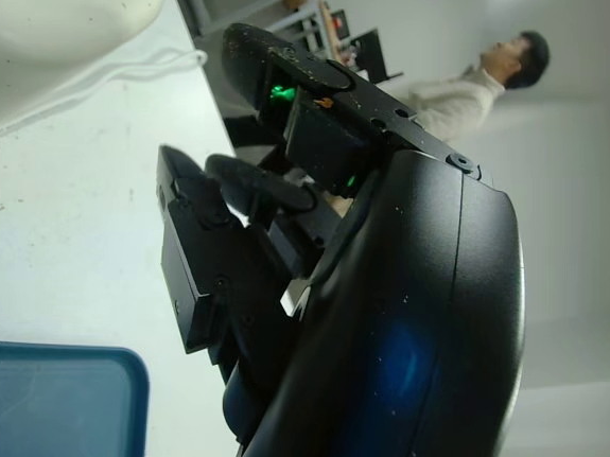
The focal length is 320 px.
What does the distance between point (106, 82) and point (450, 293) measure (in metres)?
0.349

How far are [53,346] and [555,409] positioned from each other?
14.833 ft

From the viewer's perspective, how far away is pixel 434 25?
2.766 metres

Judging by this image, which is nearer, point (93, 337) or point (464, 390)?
point (464, 390)

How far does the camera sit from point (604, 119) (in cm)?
263.1

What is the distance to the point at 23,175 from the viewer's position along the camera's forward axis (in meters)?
0.210

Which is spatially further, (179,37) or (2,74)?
(179,37)

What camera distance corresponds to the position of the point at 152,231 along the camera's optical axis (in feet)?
1.014

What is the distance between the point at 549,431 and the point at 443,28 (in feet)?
13.571

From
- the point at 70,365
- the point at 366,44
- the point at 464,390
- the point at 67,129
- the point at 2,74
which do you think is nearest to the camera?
the point at 464,390

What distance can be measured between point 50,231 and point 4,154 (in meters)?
0.058

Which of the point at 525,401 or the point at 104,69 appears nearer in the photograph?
the point at 104,69

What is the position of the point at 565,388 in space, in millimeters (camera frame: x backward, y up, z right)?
(-3264, -1621, 2642)

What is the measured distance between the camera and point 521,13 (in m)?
2.592

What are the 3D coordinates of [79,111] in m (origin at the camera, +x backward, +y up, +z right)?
(-0.260, 0.098, -0.190)

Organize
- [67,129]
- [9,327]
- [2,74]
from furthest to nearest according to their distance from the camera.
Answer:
1. [67,129]
2. [9,327]
3. [2,74]

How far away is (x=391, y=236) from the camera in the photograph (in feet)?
0.214

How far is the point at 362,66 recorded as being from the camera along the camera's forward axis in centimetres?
224.0

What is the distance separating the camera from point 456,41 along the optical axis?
2.789 metres

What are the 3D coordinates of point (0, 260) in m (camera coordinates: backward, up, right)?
(-0.188, -0.020, -0.188)

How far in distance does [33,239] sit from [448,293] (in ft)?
0.843

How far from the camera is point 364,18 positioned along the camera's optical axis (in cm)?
279.9

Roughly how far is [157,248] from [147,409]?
140 mm
